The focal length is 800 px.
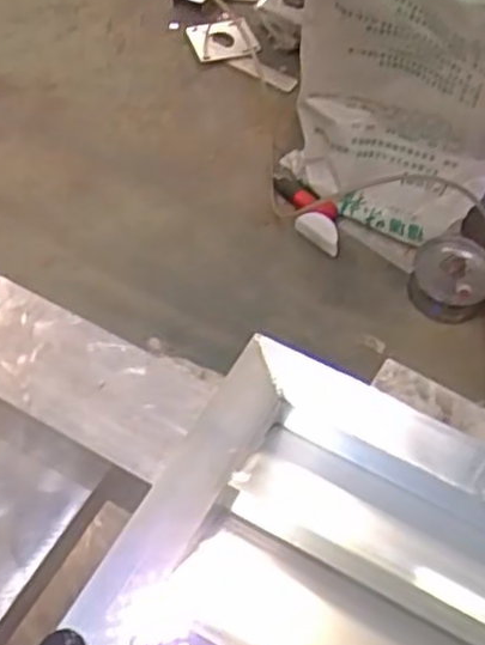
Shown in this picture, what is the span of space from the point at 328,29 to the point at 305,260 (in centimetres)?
45.9

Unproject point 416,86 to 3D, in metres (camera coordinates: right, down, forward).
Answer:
(0.325, -0.441, 1.499)

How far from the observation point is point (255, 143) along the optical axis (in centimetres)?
180.4

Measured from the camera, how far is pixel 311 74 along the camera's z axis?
61.44 inches

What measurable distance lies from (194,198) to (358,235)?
35.8cm

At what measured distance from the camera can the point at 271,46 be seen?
1997 millimetres

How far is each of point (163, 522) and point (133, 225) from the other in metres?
1.211

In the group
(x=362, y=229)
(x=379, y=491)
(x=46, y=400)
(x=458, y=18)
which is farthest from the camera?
(x=362, y=229)

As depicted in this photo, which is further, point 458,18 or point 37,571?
point 458,18

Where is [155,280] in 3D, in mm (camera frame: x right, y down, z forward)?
(-176, -84, 1618)

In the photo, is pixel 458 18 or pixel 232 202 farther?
pixel 232 202

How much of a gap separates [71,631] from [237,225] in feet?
4.266

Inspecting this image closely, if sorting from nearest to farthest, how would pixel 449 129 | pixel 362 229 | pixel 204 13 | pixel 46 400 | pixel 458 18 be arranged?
pixel 46 400
pixel 458 18
pixel 449 129
pixel 362 229
pixel 204 13

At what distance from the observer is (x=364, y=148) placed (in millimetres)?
1631

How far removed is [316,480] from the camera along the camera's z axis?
55.4 cm

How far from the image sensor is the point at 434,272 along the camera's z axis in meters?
1.568

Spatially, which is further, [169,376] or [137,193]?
[137,193]

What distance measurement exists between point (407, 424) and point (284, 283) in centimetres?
111.3

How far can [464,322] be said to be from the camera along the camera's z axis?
156.3cm

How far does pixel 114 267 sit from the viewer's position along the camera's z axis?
1.605 metres

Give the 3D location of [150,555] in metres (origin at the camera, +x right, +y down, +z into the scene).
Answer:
(-0.057, 0.143, 0.496)

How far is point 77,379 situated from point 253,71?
5.008 feet

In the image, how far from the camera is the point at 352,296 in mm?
1652
